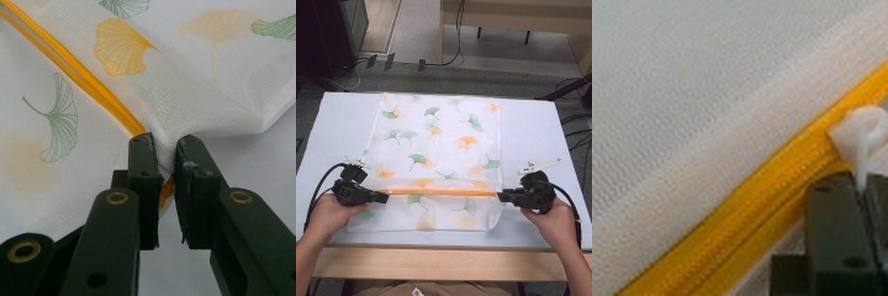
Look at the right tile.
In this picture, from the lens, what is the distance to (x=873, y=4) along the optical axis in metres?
0.150

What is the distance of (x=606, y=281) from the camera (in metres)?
0.096

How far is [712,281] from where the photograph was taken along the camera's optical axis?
10.3 centimetres

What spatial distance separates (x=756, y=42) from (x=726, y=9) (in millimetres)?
15

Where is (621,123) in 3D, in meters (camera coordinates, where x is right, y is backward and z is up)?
(-0.021, -0.112, 0.004)

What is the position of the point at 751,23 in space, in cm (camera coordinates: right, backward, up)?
(0.3, -13.6, 2.7)

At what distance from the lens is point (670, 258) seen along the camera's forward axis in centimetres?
10.1

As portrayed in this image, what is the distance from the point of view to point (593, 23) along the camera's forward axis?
12.9 cm

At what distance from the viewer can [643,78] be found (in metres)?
0.127

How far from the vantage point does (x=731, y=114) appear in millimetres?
116

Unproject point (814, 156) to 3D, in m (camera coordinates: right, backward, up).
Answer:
(0.015, -0.121, -0.002)

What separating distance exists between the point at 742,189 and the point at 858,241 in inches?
1.20

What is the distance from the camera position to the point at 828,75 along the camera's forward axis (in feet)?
0.432

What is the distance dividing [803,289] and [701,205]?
0.084ft

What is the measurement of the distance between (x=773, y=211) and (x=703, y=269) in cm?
1.8

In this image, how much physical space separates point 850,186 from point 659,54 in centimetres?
5.0

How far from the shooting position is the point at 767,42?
0.129 m
